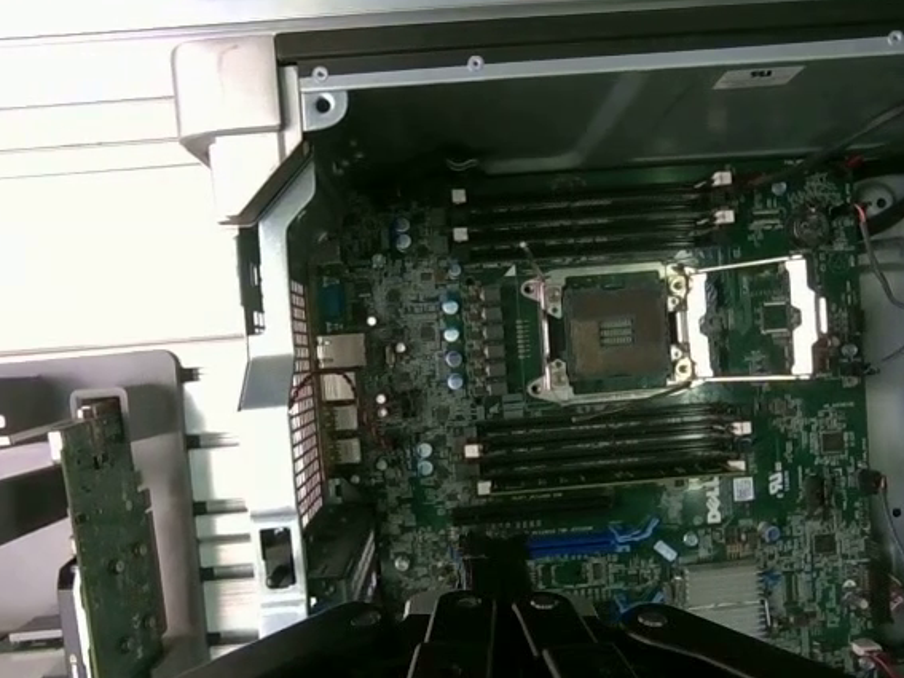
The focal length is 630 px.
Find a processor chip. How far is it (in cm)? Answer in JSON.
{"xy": [616, 326], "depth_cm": 35.0}
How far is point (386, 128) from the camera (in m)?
0.258
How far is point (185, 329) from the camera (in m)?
0.367
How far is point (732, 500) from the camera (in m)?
0.356
